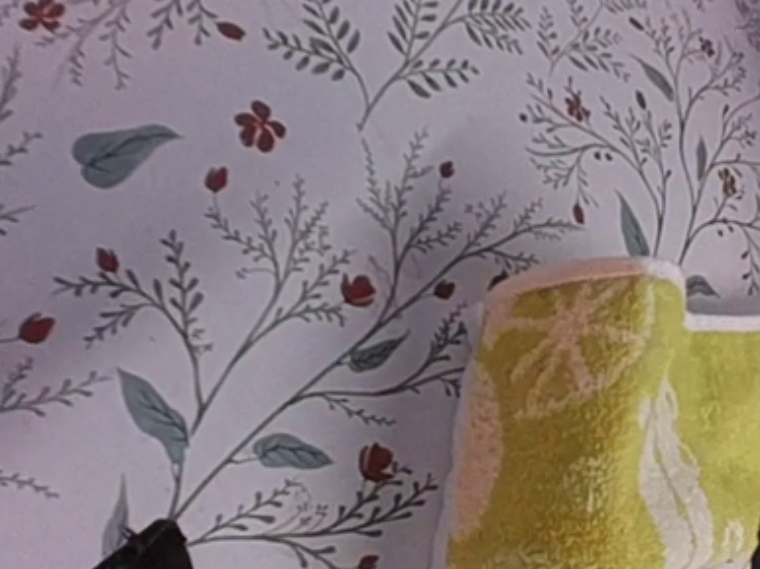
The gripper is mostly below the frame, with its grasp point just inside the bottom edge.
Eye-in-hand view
How far does the hand have to reach forward to get level with the towel at [631, 432] in centimetres? Digits only.
6.0
left or right of the gripper, the towel at [631, 432]?
right
